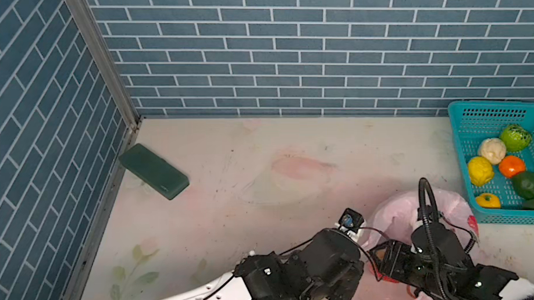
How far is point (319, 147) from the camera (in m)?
1.173
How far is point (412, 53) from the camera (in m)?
1.112
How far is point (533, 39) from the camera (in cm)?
108.3
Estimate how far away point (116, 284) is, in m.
0.923
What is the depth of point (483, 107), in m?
1.147
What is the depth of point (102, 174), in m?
1.126
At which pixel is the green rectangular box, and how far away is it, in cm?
(150, 170), 112.1 cm
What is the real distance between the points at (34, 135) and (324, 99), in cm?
70.8
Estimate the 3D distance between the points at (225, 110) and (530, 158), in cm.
86.2
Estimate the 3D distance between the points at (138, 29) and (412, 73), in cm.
70.9
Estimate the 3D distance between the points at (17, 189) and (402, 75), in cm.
91.7
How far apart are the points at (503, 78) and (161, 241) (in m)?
0.982
